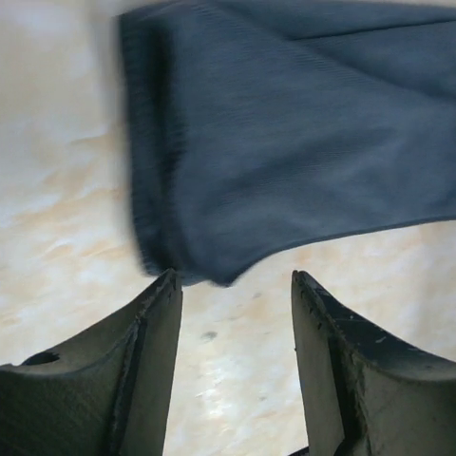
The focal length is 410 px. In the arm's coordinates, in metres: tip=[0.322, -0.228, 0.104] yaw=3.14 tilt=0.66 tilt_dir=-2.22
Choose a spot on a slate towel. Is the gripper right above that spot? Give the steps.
Slate towel: pixel (333, 118)
Going straight down, the gripper lands at: (167, 210)
Gap right in the picture ≈ 0.109 m
Gap up in the picture ≈ 0.045 m
Picture right, in the arm's axes = (cos(yaw), sin(yaw)) = (cos(3.14), sin(3.14)) = (-1.000, 0.002)
Picture up, in the arm's axes = (-sin(yaw), cos(yaw)) = (-0.002, -1.000)
Move = gap right × picture right + gap up × picture up = 0.109 × (-1.000, 0.002) + 0.045 × (-0.002, -1.000) = (-0.109, -0.045) m
Goal = tip + move = (0.322, -0.228) + (-0.109, -0.045) = (0.213, -0.273) m
Distance to move = √((-0.109)² + (-0.045)²) = 0.118 m
Lined up (within 0.02 m)? 0.118 ≥ 0.02, so no
